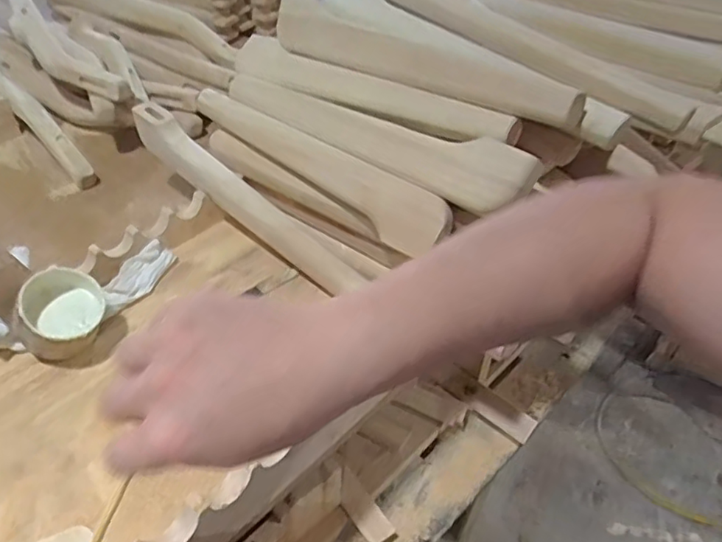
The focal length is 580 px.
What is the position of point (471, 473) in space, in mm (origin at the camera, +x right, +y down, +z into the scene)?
(133, 246, 715)

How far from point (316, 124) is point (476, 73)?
185 mm

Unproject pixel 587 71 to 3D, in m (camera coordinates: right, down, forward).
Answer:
(0.233, -0.207, 0.627)

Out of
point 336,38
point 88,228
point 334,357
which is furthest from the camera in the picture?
point 88,228

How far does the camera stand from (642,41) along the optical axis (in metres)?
0.75

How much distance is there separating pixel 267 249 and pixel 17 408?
0.32 m

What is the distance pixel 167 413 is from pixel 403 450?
512 mm

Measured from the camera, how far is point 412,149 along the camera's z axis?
1.958ft

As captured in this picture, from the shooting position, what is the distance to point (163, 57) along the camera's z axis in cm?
97.9

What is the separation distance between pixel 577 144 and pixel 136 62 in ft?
2.54

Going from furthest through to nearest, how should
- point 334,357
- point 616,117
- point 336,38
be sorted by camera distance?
point 336,38 → point 616,117 → point 334,357

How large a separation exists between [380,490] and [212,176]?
42.4cm

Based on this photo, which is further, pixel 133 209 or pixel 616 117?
pixel 133 209

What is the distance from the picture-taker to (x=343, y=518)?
64.8 cm

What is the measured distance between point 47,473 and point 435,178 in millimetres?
447

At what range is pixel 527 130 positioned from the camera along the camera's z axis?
584mm

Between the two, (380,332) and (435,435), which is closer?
(380,332)

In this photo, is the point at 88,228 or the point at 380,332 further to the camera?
the point at 88,228

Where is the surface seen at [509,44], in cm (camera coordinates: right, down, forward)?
(16.0, -24.7, 65.3)

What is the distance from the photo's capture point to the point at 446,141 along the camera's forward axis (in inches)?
23.67

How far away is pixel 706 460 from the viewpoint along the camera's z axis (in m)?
1.56

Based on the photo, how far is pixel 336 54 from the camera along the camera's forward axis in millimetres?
692

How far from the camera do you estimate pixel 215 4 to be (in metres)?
1.12
